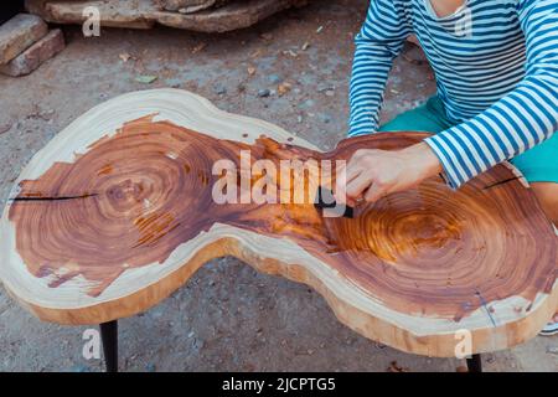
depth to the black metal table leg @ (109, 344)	1.72 m
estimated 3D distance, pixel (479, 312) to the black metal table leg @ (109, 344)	0.70 m
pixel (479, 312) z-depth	1.36 m
